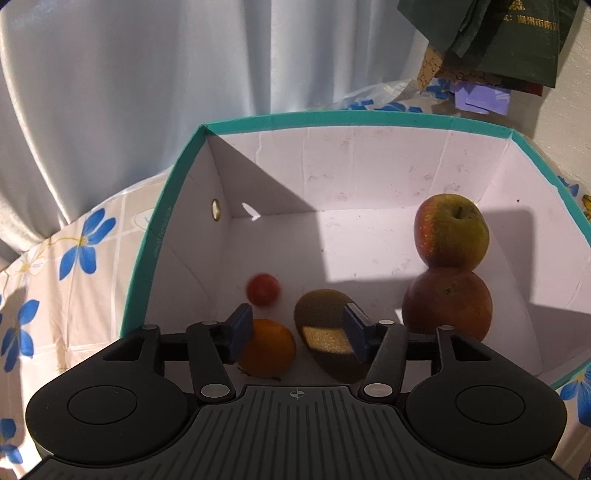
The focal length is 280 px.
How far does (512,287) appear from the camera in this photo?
0.677 ft

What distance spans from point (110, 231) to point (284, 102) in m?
0.315

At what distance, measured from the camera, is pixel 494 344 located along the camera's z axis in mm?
178

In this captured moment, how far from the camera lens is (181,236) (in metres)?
0.162

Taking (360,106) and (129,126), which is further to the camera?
(360,106)

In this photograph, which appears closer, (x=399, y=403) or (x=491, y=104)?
(x=399, y=403)

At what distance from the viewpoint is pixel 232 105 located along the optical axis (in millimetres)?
359

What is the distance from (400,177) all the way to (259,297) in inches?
6.59

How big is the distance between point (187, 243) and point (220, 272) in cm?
6.8

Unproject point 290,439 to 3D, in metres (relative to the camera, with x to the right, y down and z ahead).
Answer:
(-0.001, 0.039, 0.046)

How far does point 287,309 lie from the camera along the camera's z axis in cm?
21.4

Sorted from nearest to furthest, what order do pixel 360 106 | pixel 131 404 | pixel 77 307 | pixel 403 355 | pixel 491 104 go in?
1. pixel 131 404
2. pixel 403 355
3. pixel 77 307
4. pixel 491 104
5. pixel 360 106

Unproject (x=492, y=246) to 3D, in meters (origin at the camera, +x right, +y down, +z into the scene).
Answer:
(0.207, 0.003, 0.238)

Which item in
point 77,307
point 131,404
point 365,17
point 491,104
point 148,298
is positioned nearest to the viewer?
point 131,404

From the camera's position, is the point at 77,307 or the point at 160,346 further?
the point at 77,307

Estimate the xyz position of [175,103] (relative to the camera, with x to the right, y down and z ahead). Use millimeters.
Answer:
(-158, -186, 307)

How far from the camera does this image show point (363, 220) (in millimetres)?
266

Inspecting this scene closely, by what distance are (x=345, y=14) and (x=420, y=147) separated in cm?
27.5

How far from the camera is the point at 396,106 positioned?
430mm

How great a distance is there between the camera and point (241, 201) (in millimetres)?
260

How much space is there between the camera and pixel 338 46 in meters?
0.348

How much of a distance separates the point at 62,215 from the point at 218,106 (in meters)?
0.276

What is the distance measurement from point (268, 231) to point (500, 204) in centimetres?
24.6
